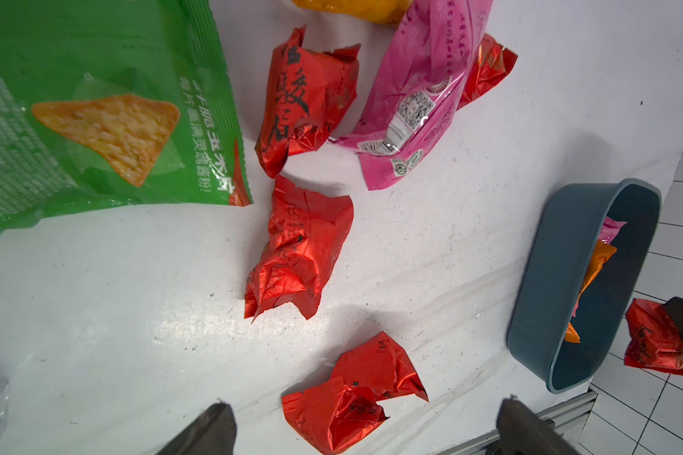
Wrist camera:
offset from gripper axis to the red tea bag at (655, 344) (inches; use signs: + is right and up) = [+11.8, -4.5]
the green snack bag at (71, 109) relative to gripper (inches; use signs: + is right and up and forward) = [-3.9, +3.3, +1.9]
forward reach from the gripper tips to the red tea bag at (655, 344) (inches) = 5.7
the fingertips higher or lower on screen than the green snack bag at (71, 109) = lower
